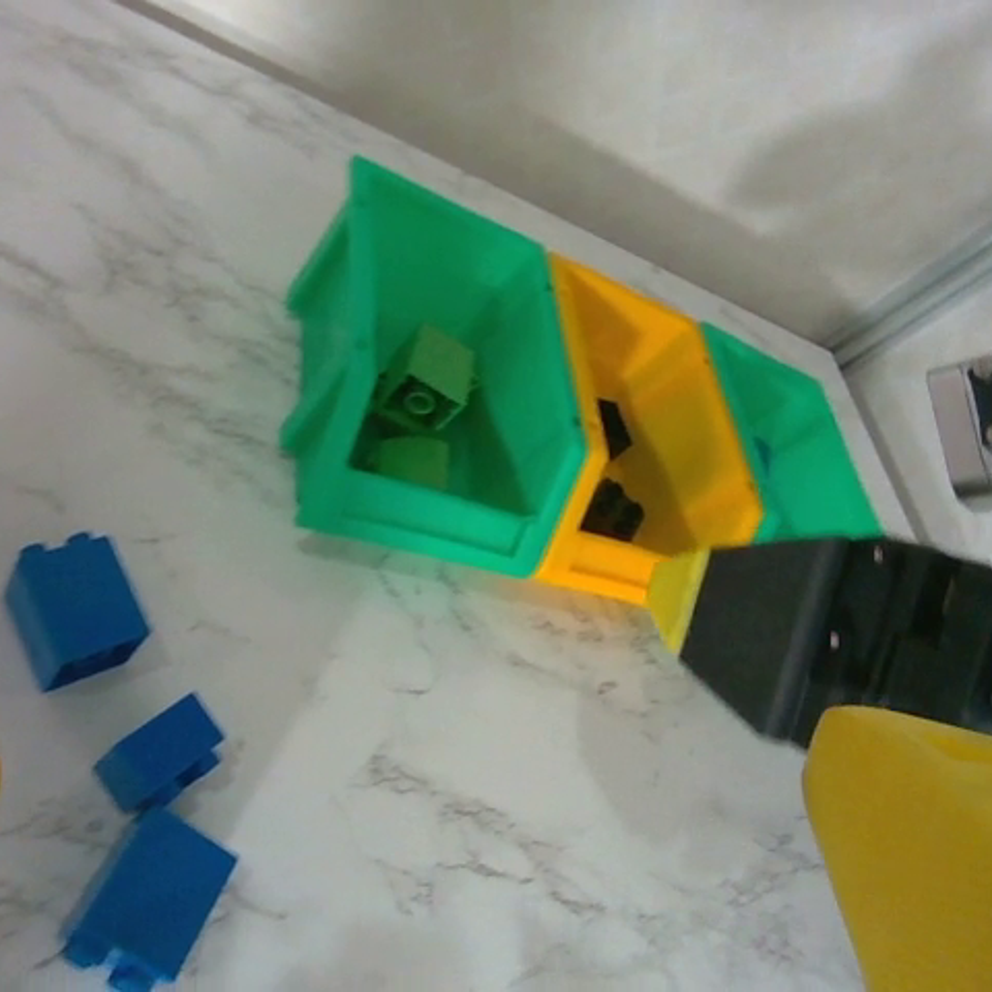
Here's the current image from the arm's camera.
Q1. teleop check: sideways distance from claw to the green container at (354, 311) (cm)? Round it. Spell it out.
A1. left two centimetres

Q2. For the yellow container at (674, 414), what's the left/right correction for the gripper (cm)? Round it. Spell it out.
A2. right sixteen centimetres

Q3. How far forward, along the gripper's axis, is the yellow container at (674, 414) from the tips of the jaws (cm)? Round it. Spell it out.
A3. thirty-eight centimetres

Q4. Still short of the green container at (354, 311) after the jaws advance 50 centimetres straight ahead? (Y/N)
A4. N

